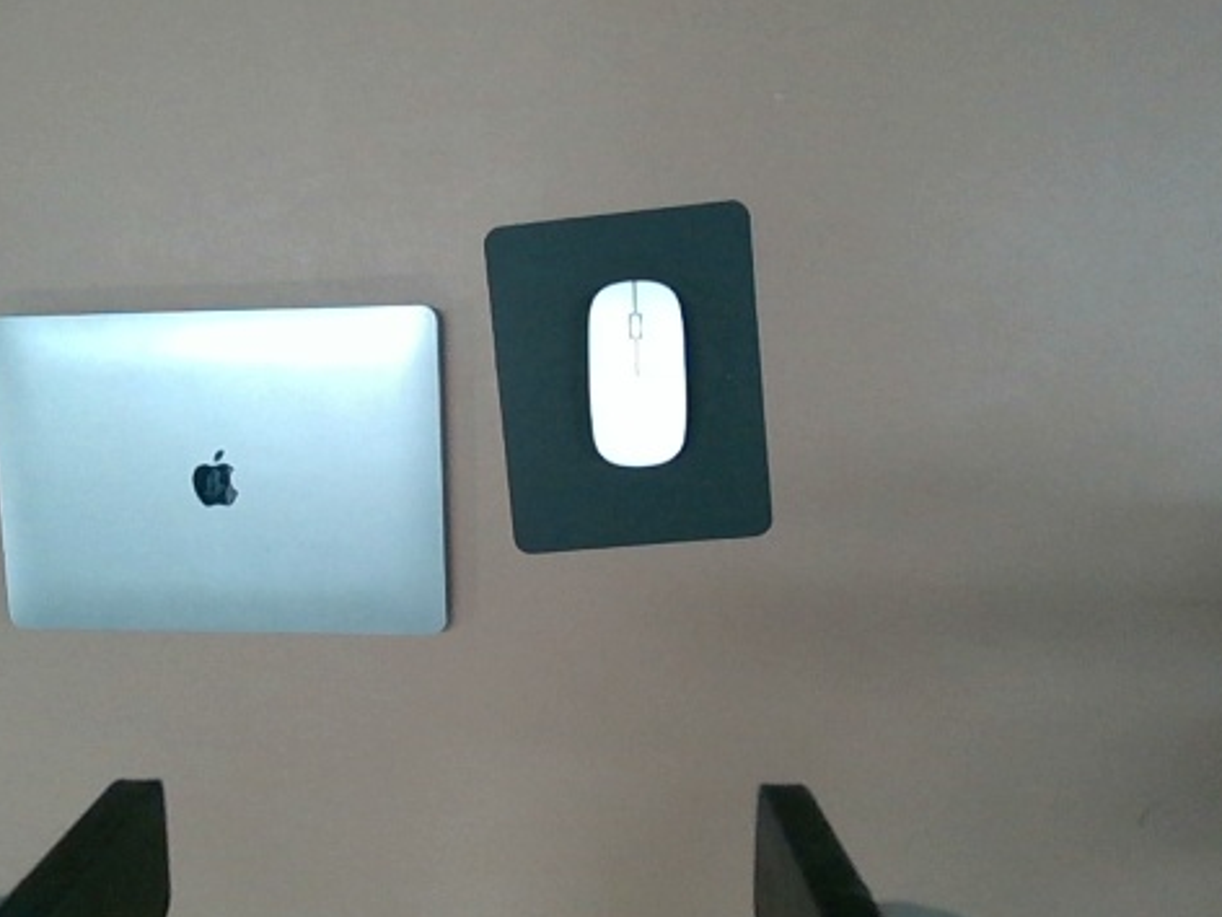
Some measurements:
What would a ruler say the mouse located at (640, 371) is, lengthwise? Report lengths in millimetres.
=> Based on the photo, the length of the mouse located at (640, 371) is estimated at 114mm.
Would a ruler show the mouse located at (640, 371) as wider than 100mm? Write 1 for yes and 0 for no.
=> 0
